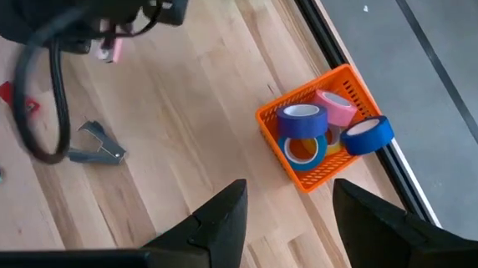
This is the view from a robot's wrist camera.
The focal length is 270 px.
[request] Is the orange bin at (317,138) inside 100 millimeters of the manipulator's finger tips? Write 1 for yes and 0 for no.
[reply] 0
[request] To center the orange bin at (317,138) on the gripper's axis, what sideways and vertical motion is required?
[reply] 49 millimeters right; 54 millimeters down
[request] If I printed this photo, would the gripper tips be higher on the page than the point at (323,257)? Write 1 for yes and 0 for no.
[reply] 1
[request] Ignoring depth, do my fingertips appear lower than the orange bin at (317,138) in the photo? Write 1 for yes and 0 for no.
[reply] 1
